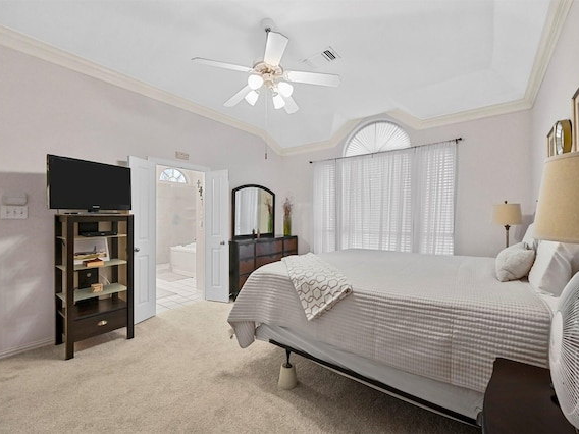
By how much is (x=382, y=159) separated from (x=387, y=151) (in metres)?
0.14

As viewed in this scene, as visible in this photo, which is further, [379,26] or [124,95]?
[124,95]

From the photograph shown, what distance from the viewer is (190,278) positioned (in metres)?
5.45

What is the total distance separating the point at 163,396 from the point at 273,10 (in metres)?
2.92

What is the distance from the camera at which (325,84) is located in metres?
2.39

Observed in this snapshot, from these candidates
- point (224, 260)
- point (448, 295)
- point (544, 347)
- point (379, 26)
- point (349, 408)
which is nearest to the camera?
point (544, 347)

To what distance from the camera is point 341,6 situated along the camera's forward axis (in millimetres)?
2066

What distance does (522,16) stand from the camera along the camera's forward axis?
2038 mm

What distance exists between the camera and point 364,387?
1890 millimetres

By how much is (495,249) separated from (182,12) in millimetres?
4143

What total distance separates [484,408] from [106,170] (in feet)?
10.7

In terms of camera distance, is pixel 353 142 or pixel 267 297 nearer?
pixel 267 297

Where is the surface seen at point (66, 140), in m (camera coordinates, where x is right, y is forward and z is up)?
(-2.17, 2.71, 0.75)

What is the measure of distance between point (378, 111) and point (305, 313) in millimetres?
3406

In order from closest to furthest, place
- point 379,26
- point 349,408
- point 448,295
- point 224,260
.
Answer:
1. point 448,295
2. point 349,408
3. point 379,26
4. point 224,260

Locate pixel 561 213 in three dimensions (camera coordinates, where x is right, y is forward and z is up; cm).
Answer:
(74, 71, 1)

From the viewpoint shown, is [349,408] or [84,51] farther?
[84,51]

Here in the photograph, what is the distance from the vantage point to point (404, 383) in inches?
57.1

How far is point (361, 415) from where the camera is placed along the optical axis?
162 centimetres

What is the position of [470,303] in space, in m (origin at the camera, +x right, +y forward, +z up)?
(0.89, 1.30, -0.42)

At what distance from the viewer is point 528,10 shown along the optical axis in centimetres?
195

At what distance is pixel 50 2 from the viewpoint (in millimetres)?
2131

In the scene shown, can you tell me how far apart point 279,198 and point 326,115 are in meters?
1.72
